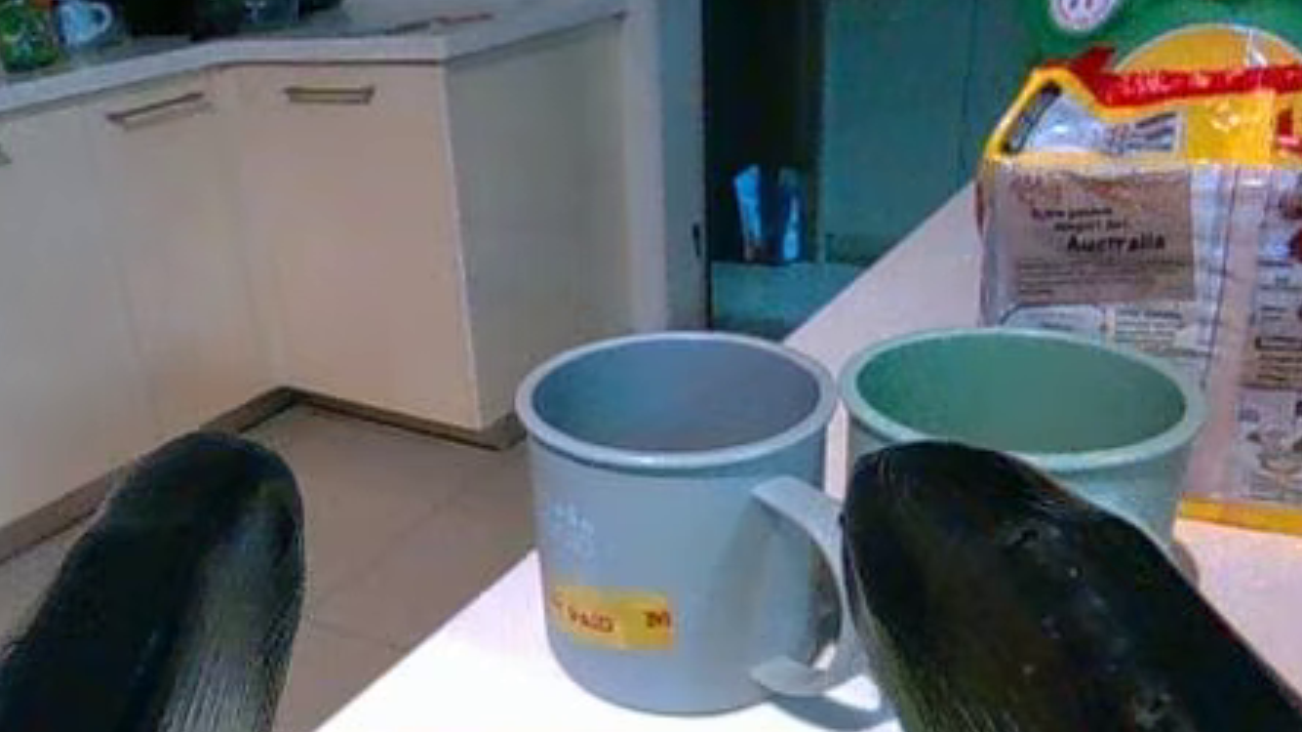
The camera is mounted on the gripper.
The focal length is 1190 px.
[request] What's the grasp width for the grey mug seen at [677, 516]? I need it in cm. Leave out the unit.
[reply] 6.6
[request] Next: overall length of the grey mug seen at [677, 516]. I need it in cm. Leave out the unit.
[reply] 10.7
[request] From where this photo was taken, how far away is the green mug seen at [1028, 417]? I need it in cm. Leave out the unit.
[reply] 32.8
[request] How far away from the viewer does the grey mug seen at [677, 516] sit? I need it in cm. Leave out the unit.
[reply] 28.4
